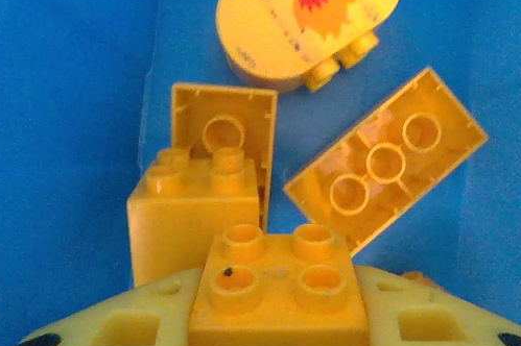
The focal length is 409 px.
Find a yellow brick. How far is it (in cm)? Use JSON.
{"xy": [278, 303], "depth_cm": 6.7}
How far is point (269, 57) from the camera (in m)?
0.13
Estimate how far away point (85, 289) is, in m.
0.13
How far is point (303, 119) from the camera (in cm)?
15.8
